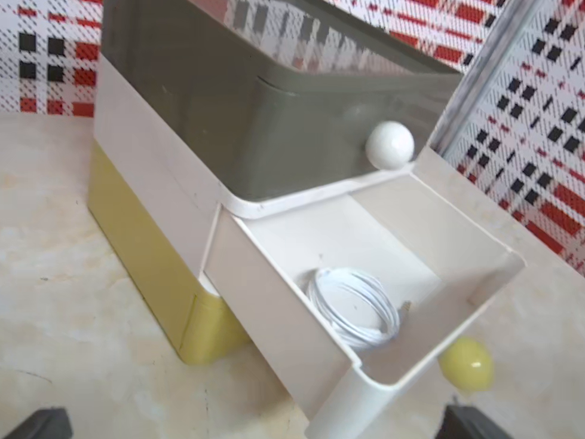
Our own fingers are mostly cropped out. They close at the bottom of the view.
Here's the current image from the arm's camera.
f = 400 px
Prompt: What's the distance from my viewpoint to the open drawer at [268, 325], in centimeters? Leave out the unit.
Response: 21.6

Prompt: What's the left-right separation from the fingertips to the open drawer at [268, 325], in centimeters?
Response: right: 0.8

